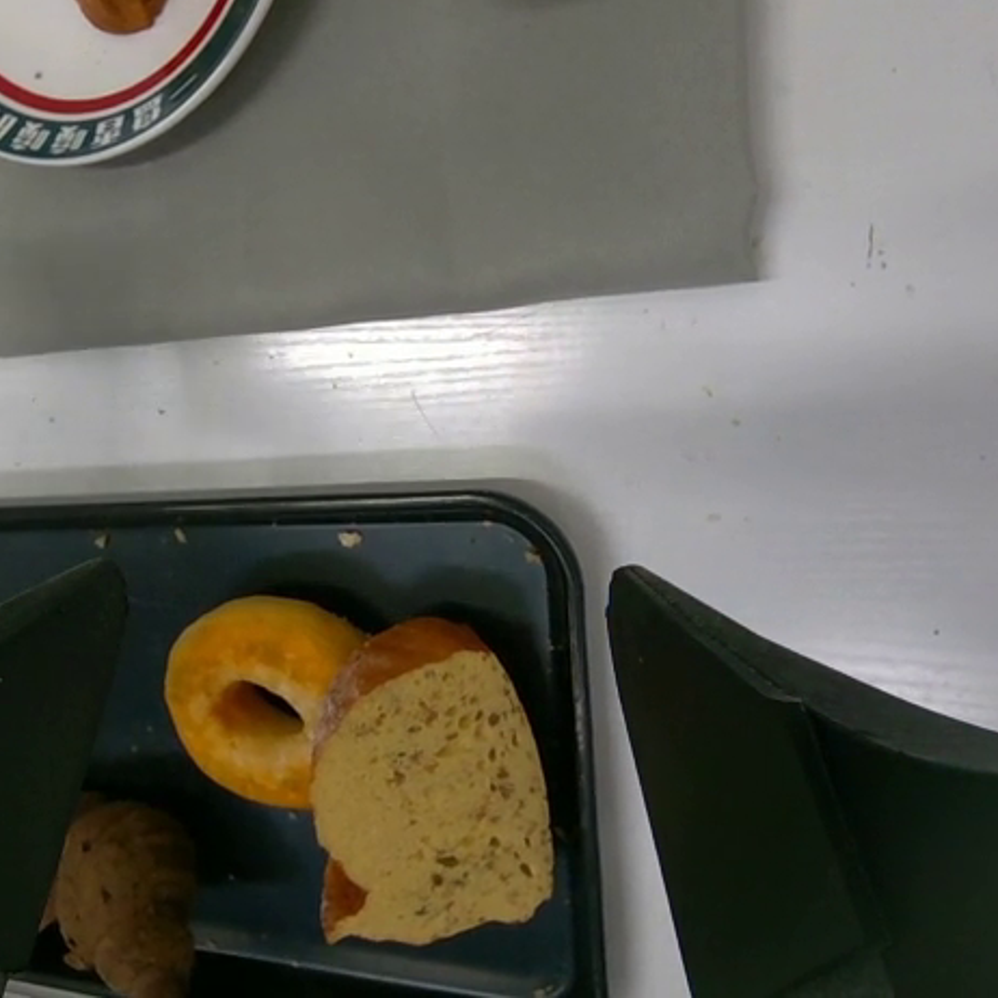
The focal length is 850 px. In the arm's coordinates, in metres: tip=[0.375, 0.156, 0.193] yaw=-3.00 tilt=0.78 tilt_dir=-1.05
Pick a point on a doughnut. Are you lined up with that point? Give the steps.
Doughnut: pixel (253, 668)
Spot straight below the gripper: (546, 457)
Offset right in the image ≈ -0.103 m
Offset up in the image ≈ -0.081 m
Image right, in the arm's axes = (cos(yaw), sin(yaw)) = (cos(-3.00), sin(-3.00)) = (-0.990, -0.141)
Image up, in the arm's axes = (-sin(yaw), cos(yaw)) = (0.141, -0.990)
Move = offset right · image right + offset up · image up = -0.103 · (-0.990, -0.141) + (-0.081) · (0.141, -0.990) = (0.091, 0.095) m
Goal = tip + move = (0.375, 0.156) + (0.091, 0.095) = (0.466, 0.251) m
Distance to move = √(0.091² + 0.095²) = 0.132 m
Lined up (within 0.02 m)? 0.132 ≥ 0.02, so no
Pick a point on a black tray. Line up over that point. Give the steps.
Black tray: pixel (478, 560)
Spot straight below the gripper: (546, 457)
Offset right in the image ≈ -0.025 m
Offset up in the image ≈ -0.041 m
Image right, in the arm's axes = (cos(yaw), sin(yaw)) = (cos(-3.00), sin(-3.00)) = (-0.990, -0.141)
Image up, in the arm's axes = (-sin(yaw), cos(yaw)) = (0.141, -0.990)
Move = offset right · image right + offset up · image up = -0.025 · (-0.990, -0.141) + (-0.041) · (0.141, -0.990) = (0.019, 0.044) m
Goal = tip + move = (0.375, 0.156) + (0.019, 0.044) = (0.394, 0.200) m
Distance to move = √(0.019² + 0.044²) = 0.048 m
Lined up before the move (within 0.02 m)? 0.048 ≥ 0.02, so no
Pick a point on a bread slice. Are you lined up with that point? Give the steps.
Bread slice: pixel (430, 802)
Spot straight below the gripper: (546, 457)
Offset right in the image ≈ -0.029 m
Offset up in the image ≈ -0.120 m
Image right, in the arm's axes = (cos(yaw), sin(yaw)) = (cos(-3.00), sin(-3.00)) = (-0.990, -0.141)
Image up, in the arm's axes = (-sin(yaw), cos(yaw)) = (0.141, -0.990)
Move = offset right · image right + offset up · image up = -0.029 · (-0.990, -0.141) + (-0.120) · (0.141, -0.990) = (0.012, 0.123) m
Goal = tip + move = (0.375, 0.156) + (0.012, 0.123) = (0.387, 0.279) m
Distance to move = √(0.012² + 0.123²) = 0.124 m
Lined up (within 0.02 m)? 0.124 ≥ 0.02, so no
